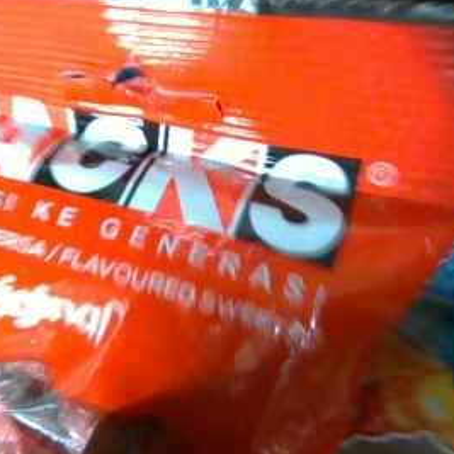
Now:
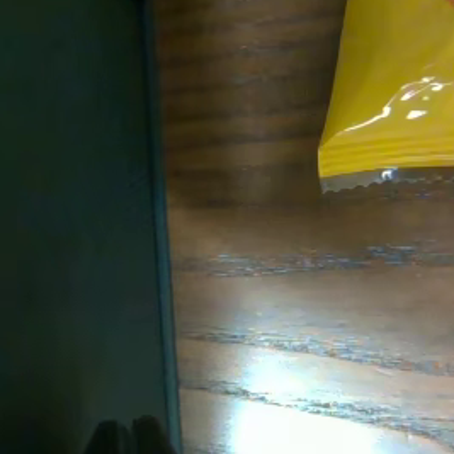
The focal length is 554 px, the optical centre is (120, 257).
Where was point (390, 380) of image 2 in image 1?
out of view
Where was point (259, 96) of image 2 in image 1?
out of view
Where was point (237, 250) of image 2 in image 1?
out of view
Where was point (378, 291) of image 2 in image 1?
out of view
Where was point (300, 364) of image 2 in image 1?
out of view
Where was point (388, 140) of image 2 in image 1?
out of view
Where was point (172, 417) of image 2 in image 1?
out of view
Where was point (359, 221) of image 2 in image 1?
out of view
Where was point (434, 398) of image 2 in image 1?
out of view
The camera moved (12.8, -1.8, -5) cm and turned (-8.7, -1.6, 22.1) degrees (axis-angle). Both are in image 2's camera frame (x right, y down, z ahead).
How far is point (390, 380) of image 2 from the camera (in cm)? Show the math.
In image 1: out of view, so can't triangulate
Depth by eye ≈ 13.0 cm
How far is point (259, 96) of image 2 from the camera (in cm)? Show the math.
In image 1: out of view, so can't triangulate
Depth by eye ≈ 13.1 cm
